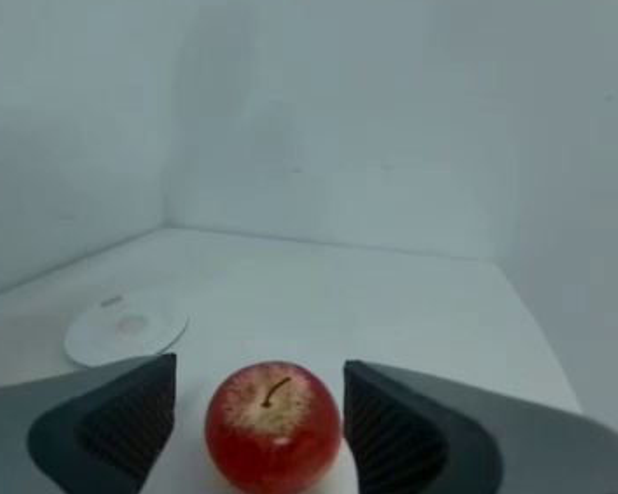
Input: I'd like the distance from the camera to the plate located at (x=124, y=329). Report lengths in centimetres.
Output: 25.6
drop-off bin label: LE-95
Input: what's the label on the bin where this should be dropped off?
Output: the drop-off bin is labelled LE-95.
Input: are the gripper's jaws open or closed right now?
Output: the gripper is open, with its two fingers spread apart.
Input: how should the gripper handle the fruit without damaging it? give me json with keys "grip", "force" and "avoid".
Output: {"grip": "close the fingers evenly on opposite sides", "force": "gentle but firm", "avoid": "squeezing hard or pulling on the stem"}
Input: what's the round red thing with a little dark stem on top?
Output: it's a red apple.
